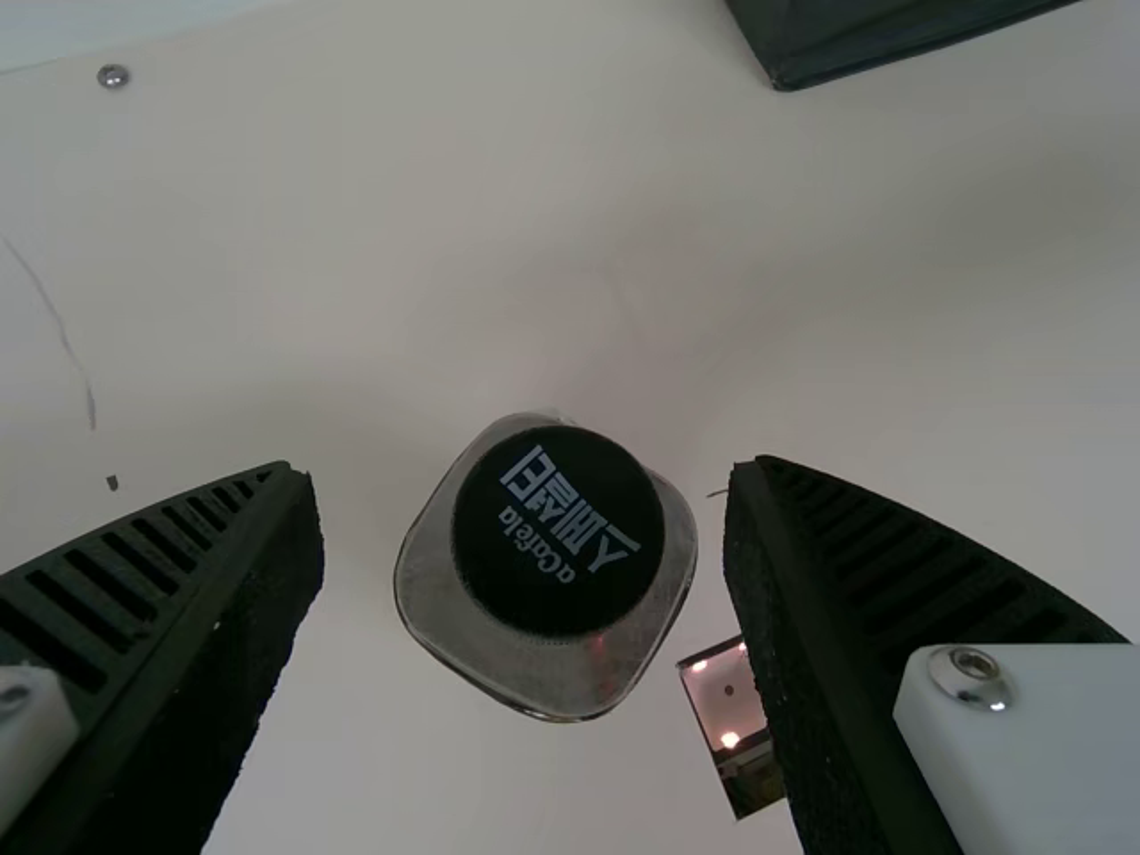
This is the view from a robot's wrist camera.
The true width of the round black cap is 1.5 inches.
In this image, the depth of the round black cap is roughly 5.0 inches.
